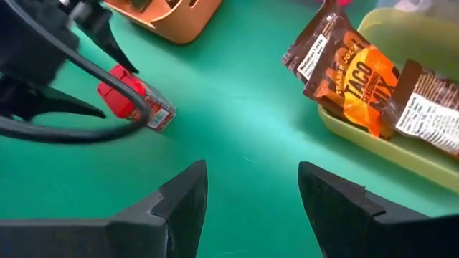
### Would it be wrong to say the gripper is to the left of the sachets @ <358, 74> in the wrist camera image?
No

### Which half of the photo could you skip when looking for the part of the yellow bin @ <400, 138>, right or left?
Left

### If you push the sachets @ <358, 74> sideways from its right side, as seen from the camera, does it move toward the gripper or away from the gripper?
Toward the gripper

